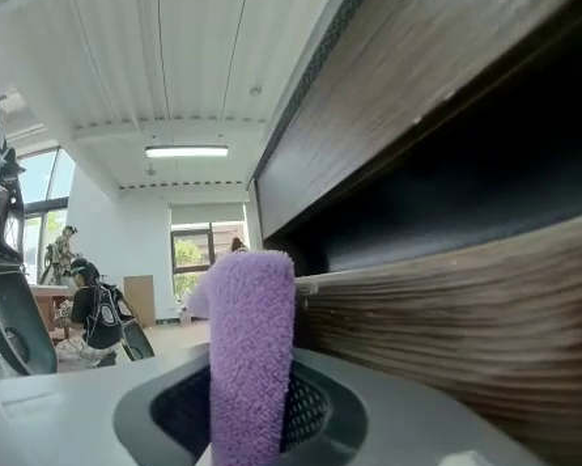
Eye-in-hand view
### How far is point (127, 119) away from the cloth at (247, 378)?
10.4 feet

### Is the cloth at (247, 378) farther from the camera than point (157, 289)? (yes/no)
no

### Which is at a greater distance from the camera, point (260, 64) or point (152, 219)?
point (152, 219)

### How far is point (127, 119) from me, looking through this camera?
6.1 feet

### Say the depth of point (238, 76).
6.3 feet

